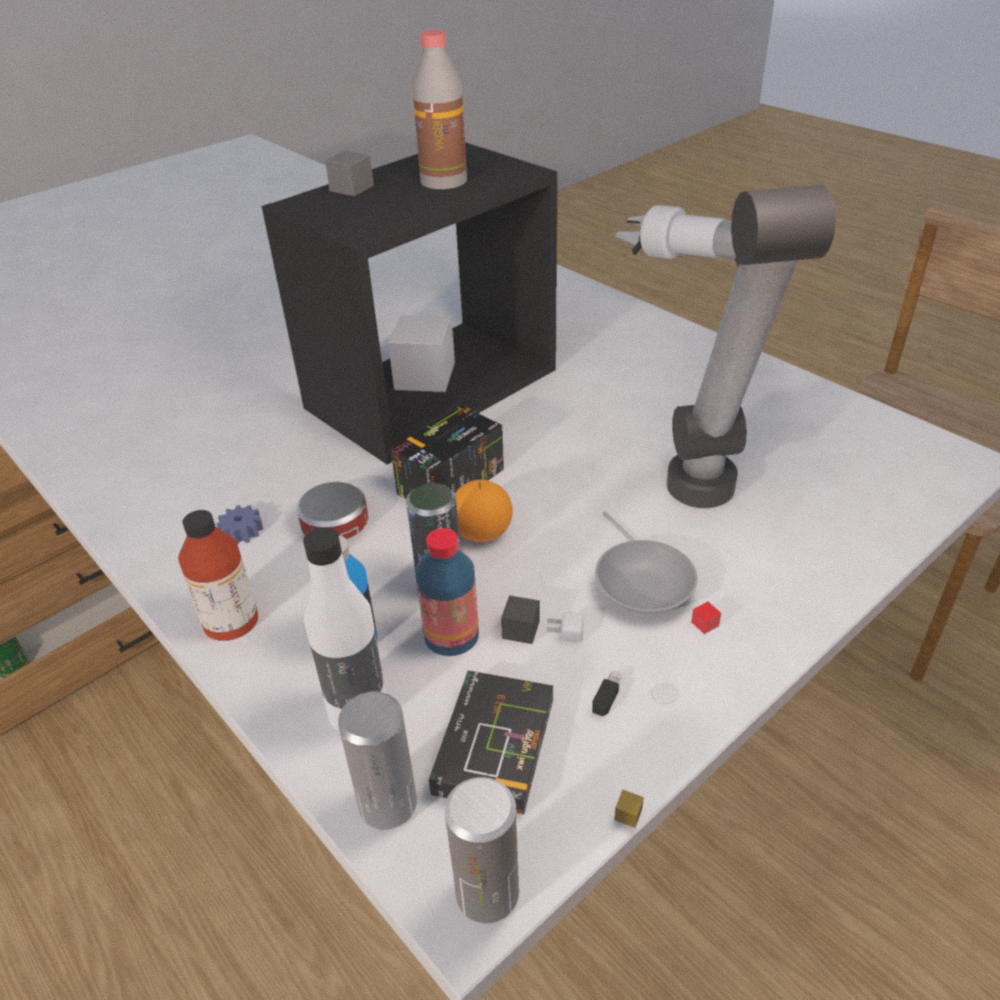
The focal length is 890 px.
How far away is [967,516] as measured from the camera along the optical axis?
108.6cm

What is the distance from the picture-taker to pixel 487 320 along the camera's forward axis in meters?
1.420

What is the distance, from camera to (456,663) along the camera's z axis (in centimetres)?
93.5

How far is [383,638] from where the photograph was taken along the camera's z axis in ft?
3.167

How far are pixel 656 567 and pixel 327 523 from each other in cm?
39.1

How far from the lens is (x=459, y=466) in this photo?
3.636 ft

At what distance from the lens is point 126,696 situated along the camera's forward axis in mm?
2017

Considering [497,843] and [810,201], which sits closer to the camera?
[497,843]

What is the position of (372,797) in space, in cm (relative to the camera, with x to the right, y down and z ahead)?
(-10.8, 25.2, 75.5)

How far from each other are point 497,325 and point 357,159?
36.7 cm

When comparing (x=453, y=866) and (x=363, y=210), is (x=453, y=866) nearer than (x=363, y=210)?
Yes

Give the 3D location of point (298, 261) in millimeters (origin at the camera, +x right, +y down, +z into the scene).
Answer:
(-253, -300, 1119)

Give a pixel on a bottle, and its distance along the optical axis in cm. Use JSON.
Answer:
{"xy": [216, 579], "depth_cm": 91.3}

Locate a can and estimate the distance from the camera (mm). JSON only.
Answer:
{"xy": [483, 849], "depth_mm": 646}

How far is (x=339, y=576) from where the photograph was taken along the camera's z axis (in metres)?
0.761

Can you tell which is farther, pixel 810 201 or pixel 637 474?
pixel 637 474

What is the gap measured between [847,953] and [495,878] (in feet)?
3.803

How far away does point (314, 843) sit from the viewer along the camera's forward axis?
5.662 feet

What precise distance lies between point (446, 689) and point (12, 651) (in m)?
1.518
